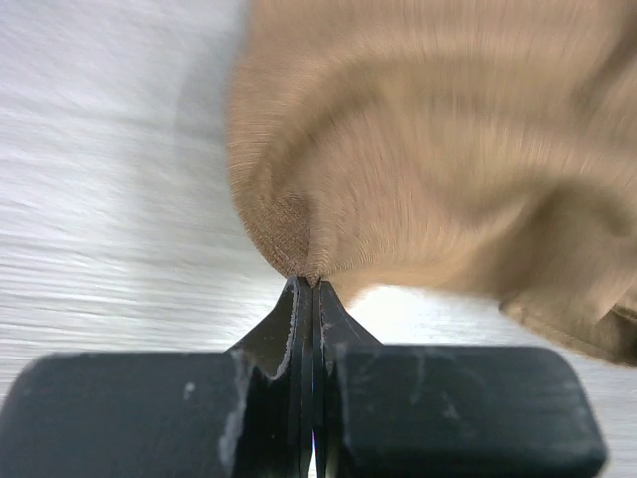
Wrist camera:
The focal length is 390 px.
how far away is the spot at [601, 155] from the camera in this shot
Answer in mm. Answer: 227
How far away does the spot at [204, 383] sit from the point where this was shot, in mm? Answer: 32
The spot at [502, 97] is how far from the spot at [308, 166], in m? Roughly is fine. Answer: 0.12
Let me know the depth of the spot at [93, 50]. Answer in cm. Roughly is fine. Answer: 18
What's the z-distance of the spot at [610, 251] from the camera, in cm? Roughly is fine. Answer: 23
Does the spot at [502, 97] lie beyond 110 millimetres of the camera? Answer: yep
